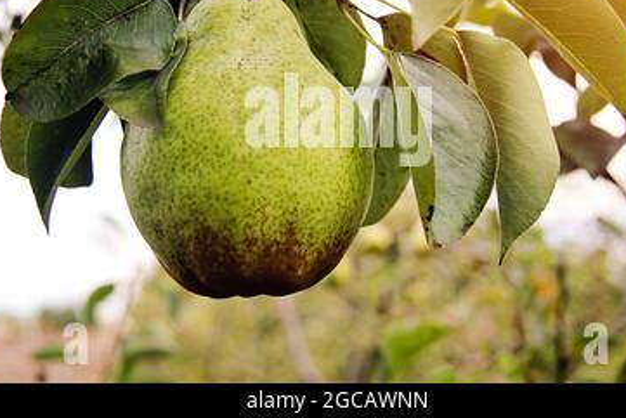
What is the distance between the camera and the green leaf located at [515, 130]? -> Approximately 19.0 in.
Give the depth of the pear located at [240, 176] relative to the camera. -> Approximately 17.5 in.
